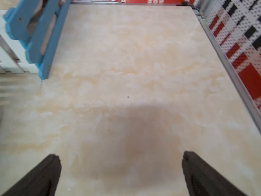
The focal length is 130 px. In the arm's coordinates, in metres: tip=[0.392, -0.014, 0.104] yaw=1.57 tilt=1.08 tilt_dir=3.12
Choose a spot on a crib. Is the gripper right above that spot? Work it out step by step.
Crib: pixel (44, 32)
Spot straight below the gripper: (115, 175)
Gap right in the picture: about -0.120 m
Gap up in the picture: about 0.176 m
Picture right, in the arm's axes = (cos(yaw), sin(yaw)) = (cos(1.57), sin(1.57)) = (0.001, 1.000)
Picture up, in the arm's axes = (-sin(yaw), cos(yaw)) = (-1.000, 0.001)
Move = gap right * picture right + gap up * picture up = -0.120 * (0.001, 1.000) + 0.176 * (-1.000, 0.001) = (-0.176, -0.120) m
New position = tip + move = (0.392, -0.014) + (-0.176, -0.120) = (0.216, -0.134) m
Length of the move = sqrt((-0.176)^2 + (-0.120)^2) = 0.213 m
Lined up (within 0.02 m)? 0.213 >= 0.02, so no
